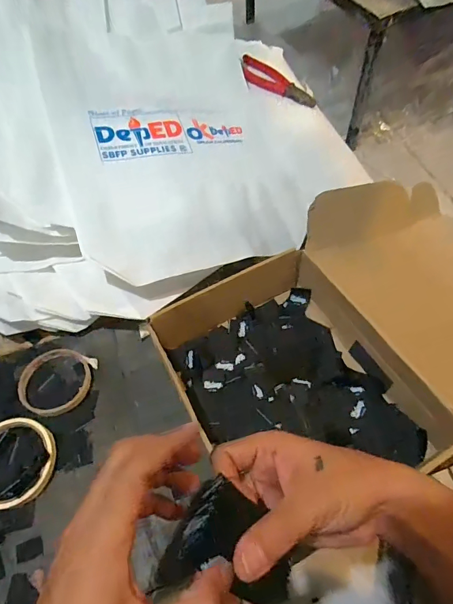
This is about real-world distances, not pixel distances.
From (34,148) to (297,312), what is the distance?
0.40 m

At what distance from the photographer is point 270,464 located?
10.85 inches

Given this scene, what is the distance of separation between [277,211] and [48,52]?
40.8 cm

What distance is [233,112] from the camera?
0.62 m

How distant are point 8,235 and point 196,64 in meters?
0.41

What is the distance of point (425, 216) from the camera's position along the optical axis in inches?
23.19

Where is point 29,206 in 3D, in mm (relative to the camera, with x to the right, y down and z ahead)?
(-237, -115, 478)

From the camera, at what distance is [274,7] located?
157.4 centimetres

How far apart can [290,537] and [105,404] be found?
29.3 cm

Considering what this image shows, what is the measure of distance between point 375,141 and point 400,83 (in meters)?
0.18

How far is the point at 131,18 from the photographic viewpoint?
2.109 feet

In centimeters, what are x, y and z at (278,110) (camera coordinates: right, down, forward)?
(8.6, -31.6, 65.8)

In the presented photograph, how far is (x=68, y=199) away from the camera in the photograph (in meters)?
0.49

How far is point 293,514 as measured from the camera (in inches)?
9.58

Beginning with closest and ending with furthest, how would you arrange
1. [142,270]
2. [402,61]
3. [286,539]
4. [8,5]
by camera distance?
[286,539] < [142,270] < [8,5] < [402,61]

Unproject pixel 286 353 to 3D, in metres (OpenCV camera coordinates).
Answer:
(0.072, 0.061, 0.478)

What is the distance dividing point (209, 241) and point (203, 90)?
28.2 centimetres

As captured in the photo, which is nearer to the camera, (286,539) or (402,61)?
(286,539)

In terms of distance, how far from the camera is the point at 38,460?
16.58 inches

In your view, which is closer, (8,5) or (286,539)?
(286,539)

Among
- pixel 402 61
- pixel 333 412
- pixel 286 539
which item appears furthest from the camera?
pixel 402 61

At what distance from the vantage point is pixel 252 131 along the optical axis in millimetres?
620
